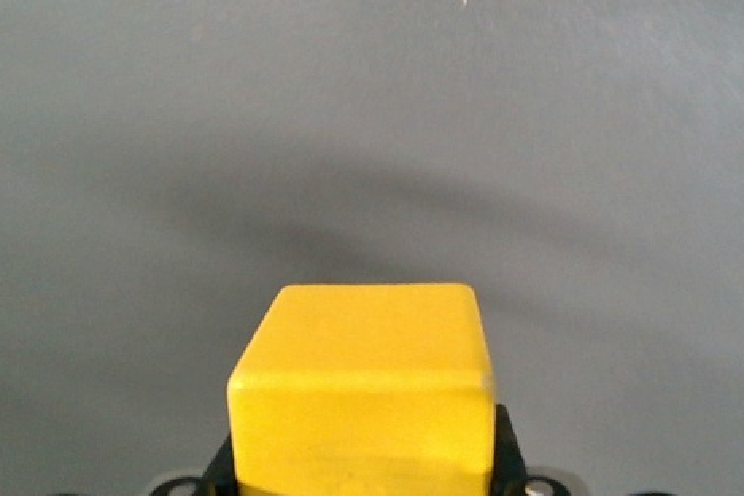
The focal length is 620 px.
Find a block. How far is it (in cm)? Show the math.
Position in the image: (361, 388)
Edge pixels: (232, 437), (493, 437)
Apparent span = 493 - 232 = 261 px
Real span ~ 5.0 cm
Distance from the camera = focal length * real span / apparent span = 620 * 5.0 / 261 = 11.9 cm
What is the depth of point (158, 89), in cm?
29.9
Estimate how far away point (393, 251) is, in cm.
29.5
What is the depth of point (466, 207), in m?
0.285
